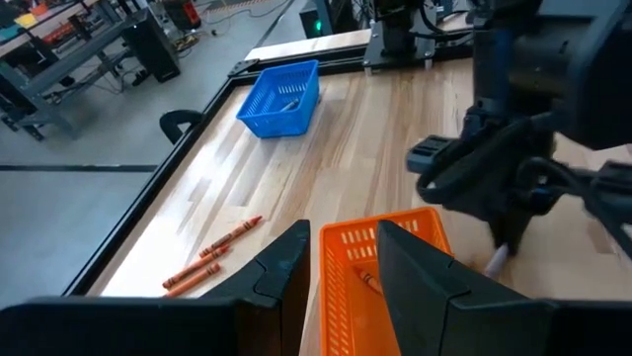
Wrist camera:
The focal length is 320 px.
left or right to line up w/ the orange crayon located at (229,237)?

My answer: left.

